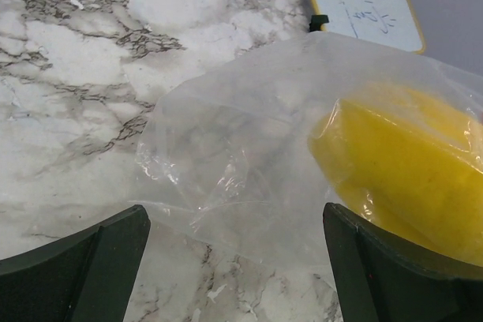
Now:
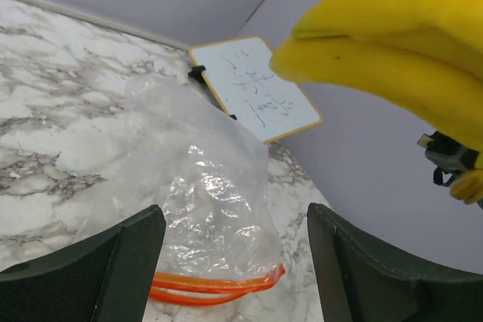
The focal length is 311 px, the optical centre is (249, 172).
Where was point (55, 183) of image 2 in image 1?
[126, 32]
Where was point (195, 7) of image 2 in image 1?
out of view
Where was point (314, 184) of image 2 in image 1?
hidden
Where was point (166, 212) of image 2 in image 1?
[244, 111]
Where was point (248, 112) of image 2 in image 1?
[341, 16]
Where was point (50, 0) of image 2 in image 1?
out of view
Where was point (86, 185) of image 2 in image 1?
[161, 47]
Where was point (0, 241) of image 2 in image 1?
[55, 88]
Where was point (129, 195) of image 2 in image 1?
[207, 76]
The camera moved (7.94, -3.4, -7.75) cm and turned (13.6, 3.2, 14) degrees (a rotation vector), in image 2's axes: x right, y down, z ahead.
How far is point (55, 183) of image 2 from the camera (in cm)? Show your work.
Match in image 1: (126, 32)
Lens distortion: small
Corrected for the turn = (126, 32) rotated by (-13.6, -3.2, -14) degrees = (93, 144)
Parallax in y = 144 - 183 = -39 px
Pixels from centre = 144 - 172 = -28 px
Depth = (focal length * move down - pixels from centre * move ahead) / parallax = (311 * (-3.4) - (-28) * (-7.75)) / (-39) = (-1057.4 - 217) / (-39) = -1274.4 / (-39) = 32.7 cm
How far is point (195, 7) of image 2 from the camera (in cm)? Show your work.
Match in image 1: out of view, so can't triangulate
Depth by eye: about 73.4 cm
